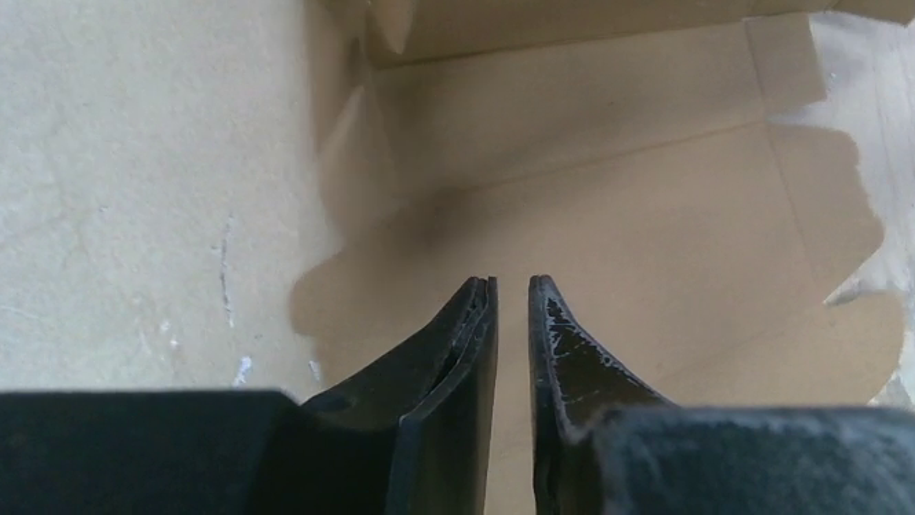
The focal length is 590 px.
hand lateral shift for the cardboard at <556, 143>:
1.3 centimetres to the right
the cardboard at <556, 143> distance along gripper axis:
9.1 centimetres
